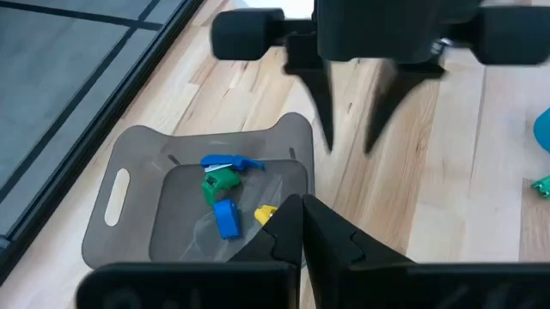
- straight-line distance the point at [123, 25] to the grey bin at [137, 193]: 227.0 centimeters.
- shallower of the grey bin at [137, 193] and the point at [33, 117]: The grey bin at [137, 193].
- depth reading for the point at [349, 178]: 30.1 centimeters.
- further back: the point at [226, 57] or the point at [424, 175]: The point at [424, 175].
